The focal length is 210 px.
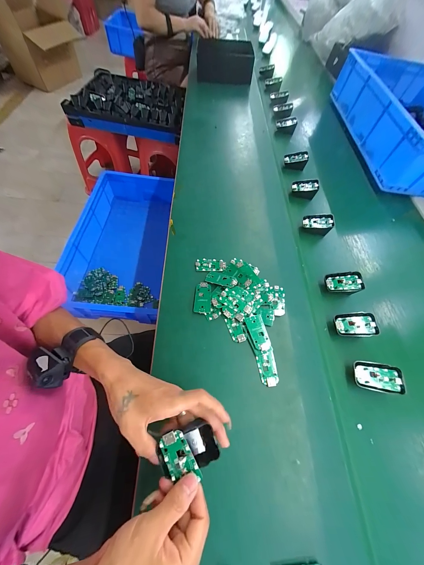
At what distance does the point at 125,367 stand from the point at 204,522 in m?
0.18

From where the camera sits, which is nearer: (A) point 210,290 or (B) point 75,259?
(A) point 210,290

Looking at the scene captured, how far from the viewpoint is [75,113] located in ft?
3.39

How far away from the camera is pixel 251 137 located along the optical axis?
2.408ft

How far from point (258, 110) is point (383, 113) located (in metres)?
0.39

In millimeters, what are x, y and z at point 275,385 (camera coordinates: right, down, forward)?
(105, 170, 352)

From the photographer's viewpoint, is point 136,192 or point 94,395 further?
point 136,192

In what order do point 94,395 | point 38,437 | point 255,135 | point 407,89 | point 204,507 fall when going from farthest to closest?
point 407,89
point 255,135
point 94,395
point 38,437
point 204,507

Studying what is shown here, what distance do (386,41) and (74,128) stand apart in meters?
1.69

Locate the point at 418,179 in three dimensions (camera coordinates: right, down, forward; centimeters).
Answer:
(57.7, -28.6, 59.5)

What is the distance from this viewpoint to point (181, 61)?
1.15 metres

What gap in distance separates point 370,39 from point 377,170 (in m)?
1.06

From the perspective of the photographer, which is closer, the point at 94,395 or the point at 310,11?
the point at 94,395

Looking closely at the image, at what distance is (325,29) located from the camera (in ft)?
3.76

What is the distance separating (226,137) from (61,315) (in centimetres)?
71.7

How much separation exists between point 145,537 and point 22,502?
21.4 centimetres

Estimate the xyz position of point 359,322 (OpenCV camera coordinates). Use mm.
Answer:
(275, 74, 397)

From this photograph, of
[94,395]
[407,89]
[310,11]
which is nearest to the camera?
[94,395]

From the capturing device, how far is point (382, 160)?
633 mm

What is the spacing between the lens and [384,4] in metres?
1.03

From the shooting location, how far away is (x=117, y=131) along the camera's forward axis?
1102 millimetres

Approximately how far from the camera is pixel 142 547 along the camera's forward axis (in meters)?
0.19

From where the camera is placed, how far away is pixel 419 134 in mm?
531
